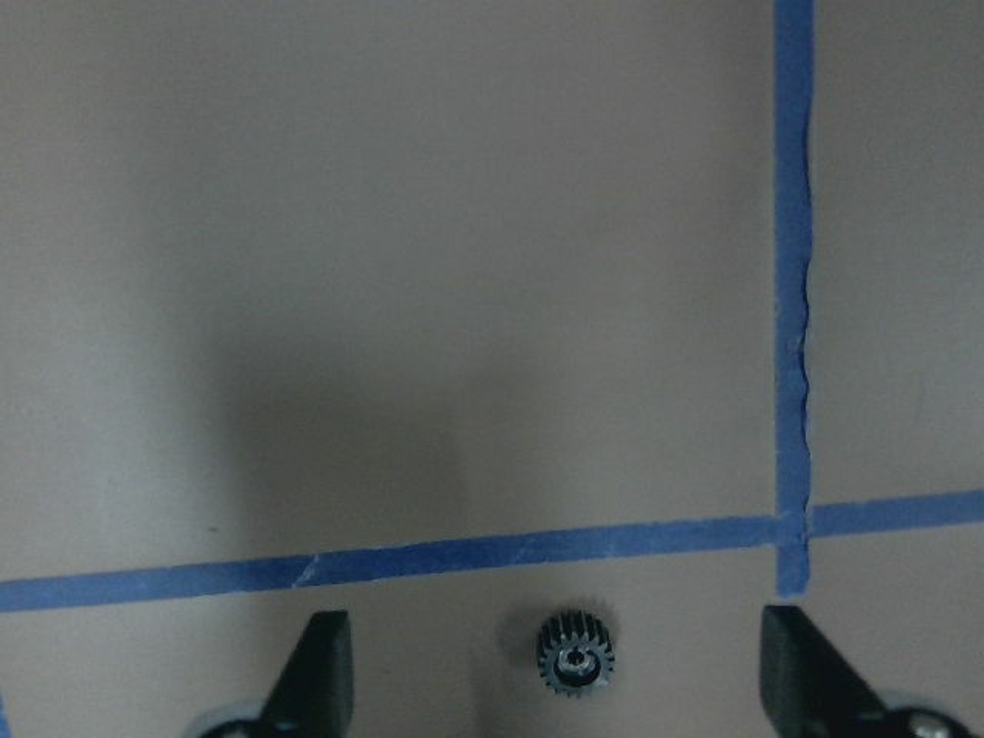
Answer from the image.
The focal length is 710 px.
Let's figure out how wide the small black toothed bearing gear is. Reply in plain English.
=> The width of the small black toothed bearing gear is 0.9 in.
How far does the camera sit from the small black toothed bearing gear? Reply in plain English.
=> The small black toothed bearing gear lies at roughly 8.2 in from the camera.
